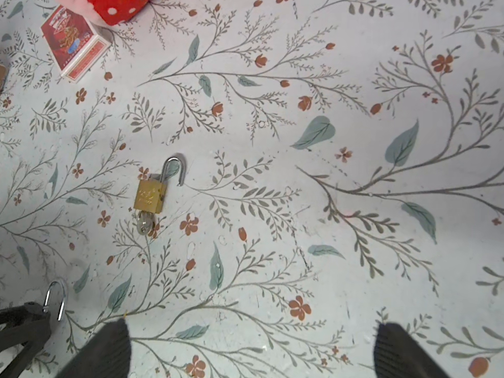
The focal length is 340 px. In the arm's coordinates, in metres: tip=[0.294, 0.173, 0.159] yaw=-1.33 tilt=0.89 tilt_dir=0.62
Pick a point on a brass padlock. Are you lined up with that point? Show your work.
Brass padlock: pixel (150, 194)
Where the gripper would land if lowered straight down: (344, 304)
Offset right in the picture ≈ -0.152 m
Offset up in the picture ≈ 0.078 m
Picture right, in the arm's axes = (cos(yaw), sin(yaw)) = (cos(-1.33), sin(-1.33)) = (0.238, -0.971)
Picture up, in the arm's axes = (-sin(yaw), cos(yaw)) = (0.971, 0.238)
Move = offset right · picture right + offset up · picture up = -0.152 · (0.238, -0.971) + 0.078 · (0.971, 0.238) = (0.040, 0.166) m
Goal = tip + move = (0.294, 0.173) + (0.040, 0.166) = (0.334, 0.339) m
Length of the move = √(0.040² + 0.166²) = 0.171 m
Lined up (within 0.02 m)? 0.171 ≥ 0.02, so no
